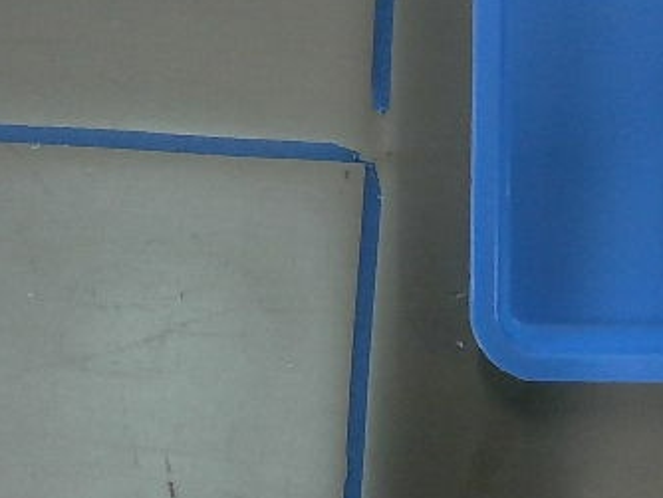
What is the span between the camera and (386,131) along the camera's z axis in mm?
501

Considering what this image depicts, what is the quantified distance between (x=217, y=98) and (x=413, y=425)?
212 mm

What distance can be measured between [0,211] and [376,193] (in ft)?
0.69

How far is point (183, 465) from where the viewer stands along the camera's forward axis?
0.52m

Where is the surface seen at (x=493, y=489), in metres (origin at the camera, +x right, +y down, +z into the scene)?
(0.091, 0.135, 0.517)

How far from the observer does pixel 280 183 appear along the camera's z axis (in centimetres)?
50.6

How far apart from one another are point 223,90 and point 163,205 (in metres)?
0.07

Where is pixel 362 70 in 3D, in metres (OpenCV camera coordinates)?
(0.017, -0.097, 0.499)

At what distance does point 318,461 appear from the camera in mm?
520

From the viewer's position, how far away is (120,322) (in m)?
0.52

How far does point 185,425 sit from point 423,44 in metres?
0.25

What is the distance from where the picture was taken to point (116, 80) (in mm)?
504

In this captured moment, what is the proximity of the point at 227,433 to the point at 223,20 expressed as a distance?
0.753ft

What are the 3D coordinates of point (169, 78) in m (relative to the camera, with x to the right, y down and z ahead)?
(-0.089, -0.094, 0.503)

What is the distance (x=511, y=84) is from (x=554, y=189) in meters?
0.06

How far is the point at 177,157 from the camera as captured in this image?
1.662ft

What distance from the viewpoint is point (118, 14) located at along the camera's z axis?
50.1 cm

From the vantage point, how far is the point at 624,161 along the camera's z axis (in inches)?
19.56
